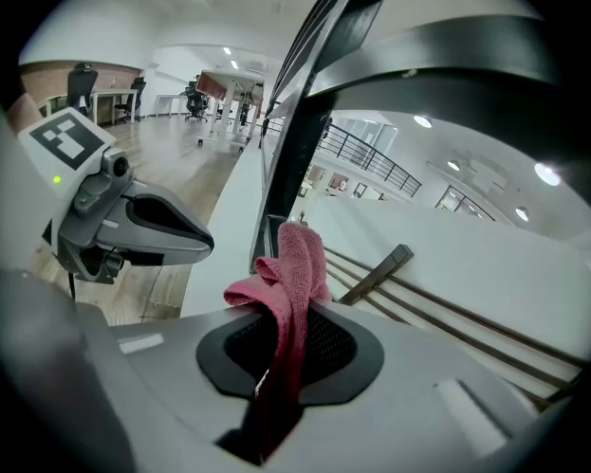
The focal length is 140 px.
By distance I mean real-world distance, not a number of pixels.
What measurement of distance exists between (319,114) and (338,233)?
6.954 ft

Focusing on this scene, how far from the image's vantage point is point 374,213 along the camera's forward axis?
61.28 inches

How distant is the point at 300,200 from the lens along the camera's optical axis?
6.675 m

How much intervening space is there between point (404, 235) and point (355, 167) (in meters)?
3.696

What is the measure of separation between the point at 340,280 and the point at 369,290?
496 mm

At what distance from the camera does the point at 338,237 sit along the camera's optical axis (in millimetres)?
2134

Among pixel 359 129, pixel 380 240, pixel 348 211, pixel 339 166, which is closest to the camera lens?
pixel 380 240

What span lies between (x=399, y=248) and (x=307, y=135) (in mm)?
1361

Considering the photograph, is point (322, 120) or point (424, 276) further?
point (424, 276)

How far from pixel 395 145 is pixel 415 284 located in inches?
212.37

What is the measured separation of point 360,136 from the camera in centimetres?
521.5

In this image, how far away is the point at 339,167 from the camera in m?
4.008

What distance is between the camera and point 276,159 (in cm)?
16.2

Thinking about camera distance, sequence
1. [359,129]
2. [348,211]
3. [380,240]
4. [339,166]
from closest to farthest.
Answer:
[380,240] < [348,211] < [339,166] < [359,129]

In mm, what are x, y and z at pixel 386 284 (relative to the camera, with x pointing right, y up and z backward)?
(917, -495, -1261)

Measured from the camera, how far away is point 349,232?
191.1 centimetres

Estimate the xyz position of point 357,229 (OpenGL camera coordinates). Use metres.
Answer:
(0.812, 0.085, -1.784)

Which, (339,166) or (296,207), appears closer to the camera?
(339,166)

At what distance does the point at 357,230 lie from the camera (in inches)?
70.20

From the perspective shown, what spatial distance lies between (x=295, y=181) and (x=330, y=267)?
212.7 cm

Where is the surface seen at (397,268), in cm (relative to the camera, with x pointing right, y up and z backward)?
(97.6, -31.7, -118.8)

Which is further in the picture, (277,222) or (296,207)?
(296,207)

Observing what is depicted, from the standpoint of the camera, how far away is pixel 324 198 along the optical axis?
268.8cm
